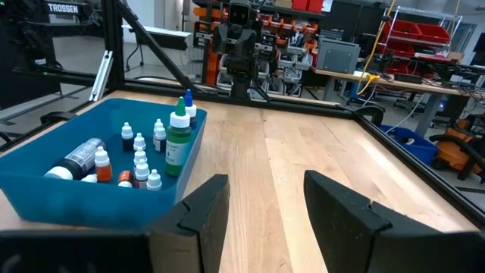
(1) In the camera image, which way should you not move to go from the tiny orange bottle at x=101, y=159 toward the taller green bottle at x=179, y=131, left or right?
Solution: Left
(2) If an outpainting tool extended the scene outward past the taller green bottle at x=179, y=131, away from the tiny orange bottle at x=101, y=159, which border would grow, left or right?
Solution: Right
